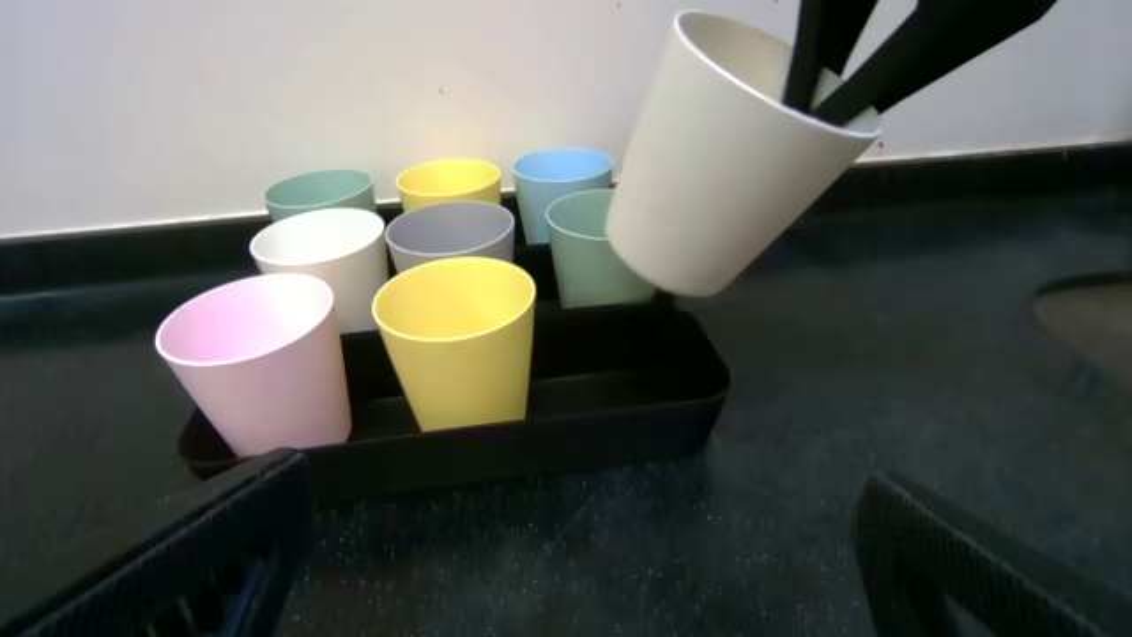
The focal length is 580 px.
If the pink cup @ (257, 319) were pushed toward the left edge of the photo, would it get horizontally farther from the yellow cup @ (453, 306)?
yes
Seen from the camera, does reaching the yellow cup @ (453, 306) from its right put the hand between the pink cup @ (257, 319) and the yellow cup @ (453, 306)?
no
